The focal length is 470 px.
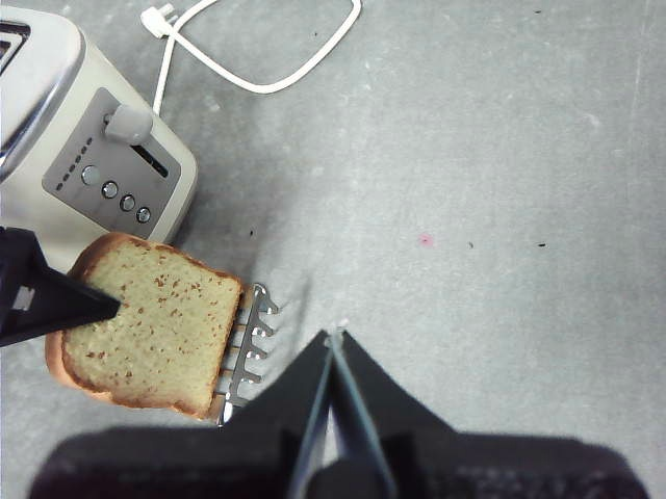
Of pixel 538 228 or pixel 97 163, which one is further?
pixel 538 228

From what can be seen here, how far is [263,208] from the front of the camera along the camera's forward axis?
43.7 centimetres

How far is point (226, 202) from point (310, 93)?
0.143m

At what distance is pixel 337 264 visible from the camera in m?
0.398

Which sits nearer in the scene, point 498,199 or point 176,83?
point 498,199

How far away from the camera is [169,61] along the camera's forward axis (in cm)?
54.2

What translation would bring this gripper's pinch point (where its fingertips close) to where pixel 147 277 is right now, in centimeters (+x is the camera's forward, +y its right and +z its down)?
(17.5, -12.7, -0.7)

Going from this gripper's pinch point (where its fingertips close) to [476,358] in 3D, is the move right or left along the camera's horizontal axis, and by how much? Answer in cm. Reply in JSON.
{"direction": "right", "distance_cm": 9.9}

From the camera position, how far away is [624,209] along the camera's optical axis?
0.361 meters

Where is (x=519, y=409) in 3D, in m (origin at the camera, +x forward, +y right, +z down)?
(0.324, 0.123, 0.111)

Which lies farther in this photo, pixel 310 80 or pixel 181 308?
pixel 310 80

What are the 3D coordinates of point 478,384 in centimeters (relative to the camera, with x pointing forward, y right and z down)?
(33.6, 9.8, 9.8)

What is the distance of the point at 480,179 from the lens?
15.70 inches

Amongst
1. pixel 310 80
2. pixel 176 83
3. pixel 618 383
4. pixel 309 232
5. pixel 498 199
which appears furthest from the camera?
pixel 176 83

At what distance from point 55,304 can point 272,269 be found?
7.26 inches

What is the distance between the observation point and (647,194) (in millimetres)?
362

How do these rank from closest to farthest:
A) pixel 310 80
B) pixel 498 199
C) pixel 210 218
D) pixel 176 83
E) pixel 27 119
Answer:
pixel 27 119 → pixel 498 199 → pixel 210 218 → pixel 310 80 → pixel 176 83

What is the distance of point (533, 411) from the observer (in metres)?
0.322

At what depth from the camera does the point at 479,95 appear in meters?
0.432

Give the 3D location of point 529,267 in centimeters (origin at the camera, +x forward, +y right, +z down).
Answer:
(36.0, 14.4, 1.5)

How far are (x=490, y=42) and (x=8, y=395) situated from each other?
1.801 ft

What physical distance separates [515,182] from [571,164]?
4.6 cm

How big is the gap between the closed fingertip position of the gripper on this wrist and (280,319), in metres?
0.263

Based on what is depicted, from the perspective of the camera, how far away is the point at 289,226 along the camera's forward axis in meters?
0.424

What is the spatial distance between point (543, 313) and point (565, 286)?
0.027 meters

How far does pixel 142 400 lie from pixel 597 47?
469mm

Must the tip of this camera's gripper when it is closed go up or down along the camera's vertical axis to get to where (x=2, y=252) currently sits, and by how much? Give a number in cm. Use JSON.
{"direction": "up", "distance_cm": 2.4}
